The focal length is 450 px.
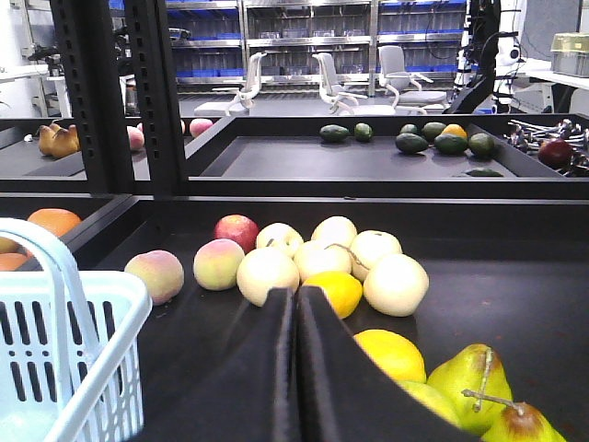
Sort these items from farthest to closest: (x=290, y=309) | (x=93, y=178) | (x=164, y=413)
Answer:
(x=93, y=178), (x=164, y=413), (x=290, y=309)

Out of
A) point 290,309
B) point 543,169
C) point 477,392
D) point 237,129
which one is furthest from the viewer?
point 237,129

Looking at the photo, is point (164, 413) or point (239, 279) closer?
point (164, 413)

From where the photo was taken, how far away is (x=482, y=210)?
2.614 ft

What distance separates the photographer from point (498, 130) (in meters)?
1.52

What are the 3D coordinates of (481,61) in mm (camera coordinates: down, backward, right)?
(-726, -2280, 943)

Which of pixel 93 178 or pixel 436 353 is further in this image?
pixel 93 178

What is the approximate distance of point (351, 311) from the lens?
59.5cm

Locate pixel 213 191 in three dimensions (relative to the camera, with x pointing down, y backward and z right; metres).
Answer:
(-0.031, -0.947, -0.163)

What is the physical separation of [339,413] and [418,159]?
129.0 cm

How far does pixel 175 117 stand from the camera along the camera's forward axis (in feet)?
2.91

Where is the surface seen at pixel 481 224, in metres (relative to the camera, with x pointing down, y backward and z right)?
(0.030, -0.806, 0.334)

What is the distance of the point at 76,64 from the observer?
0.82 meters

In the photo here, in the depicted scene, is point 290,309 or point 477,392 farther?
point 477,392

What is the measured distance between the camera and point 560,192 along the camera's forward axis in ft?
2.88

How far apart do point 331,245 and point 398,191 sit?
0.30 meters

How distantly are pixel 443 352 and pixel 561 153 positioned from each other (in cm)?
84.2

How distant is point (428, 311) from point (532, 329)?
124 mm

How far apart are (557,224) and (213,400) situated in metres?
0.86

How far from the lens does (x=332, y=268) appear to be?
629 mm

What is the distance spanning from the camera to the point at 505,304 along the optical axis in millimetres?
625

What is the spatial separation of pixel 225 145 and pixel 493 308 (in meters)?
1.01

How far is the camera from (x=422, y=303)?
2.071 feet
